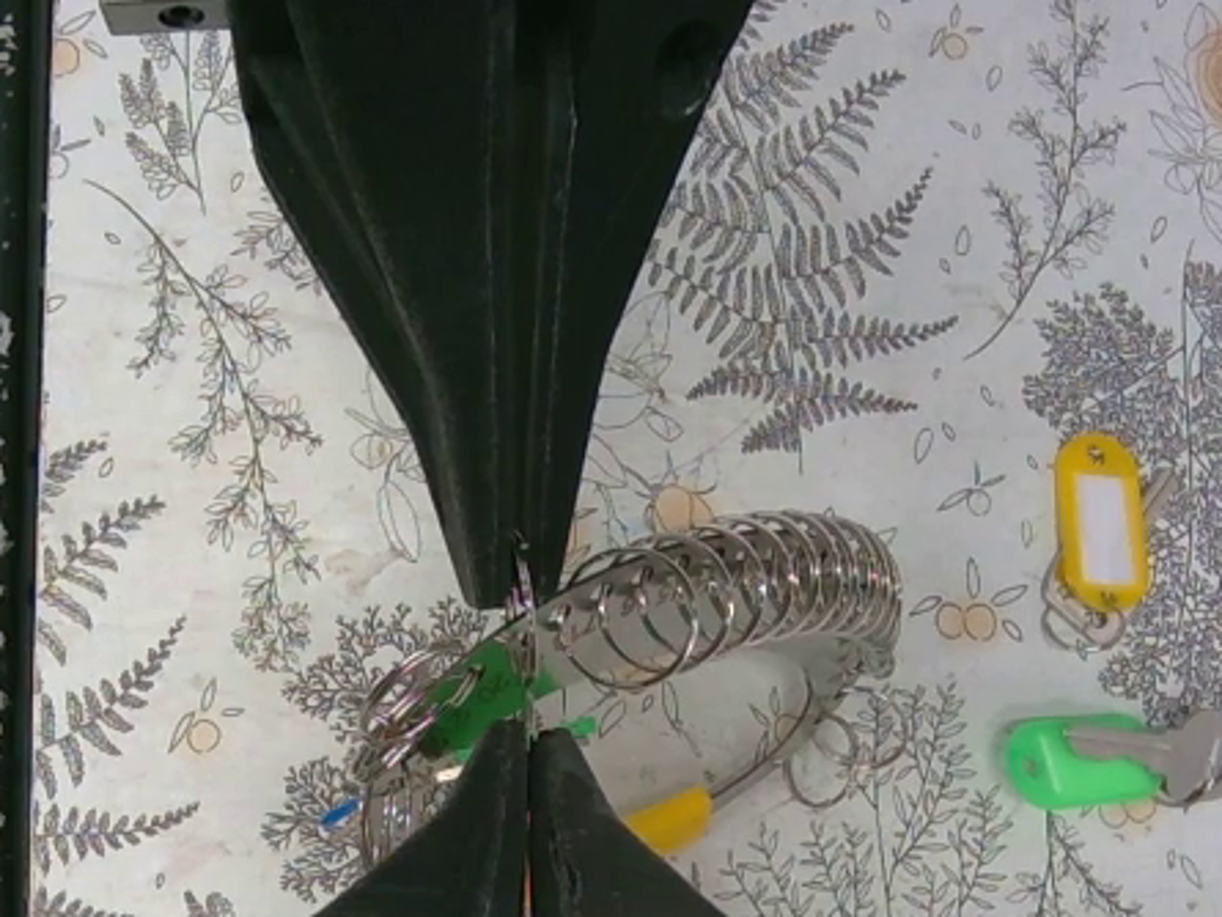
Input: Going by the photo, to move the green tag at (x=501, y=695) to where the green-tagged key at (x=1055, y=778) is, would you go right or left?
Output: Right
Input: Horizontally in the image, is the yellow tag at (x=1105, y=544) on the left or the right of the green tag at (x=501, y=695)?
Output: Right
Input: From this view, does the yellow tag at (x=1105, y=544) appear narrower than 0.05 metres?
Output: Yep
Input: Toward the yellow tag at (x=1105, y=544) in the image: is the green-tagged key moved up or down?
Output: Up
